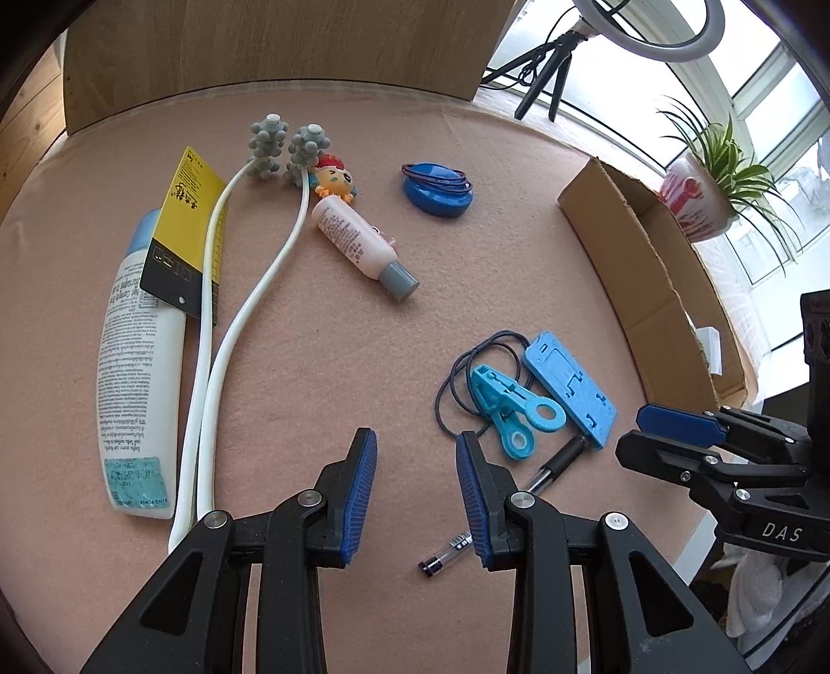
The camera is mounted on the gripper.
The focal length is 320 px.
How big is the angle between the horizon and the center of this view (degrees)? 59
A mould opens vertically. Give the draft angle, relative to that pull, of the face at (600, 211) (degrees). 4
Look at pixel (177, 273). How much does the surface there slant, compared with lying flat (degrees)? 61
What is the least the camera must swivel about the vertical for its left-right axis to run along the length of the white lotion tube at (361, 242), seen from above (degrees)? 41
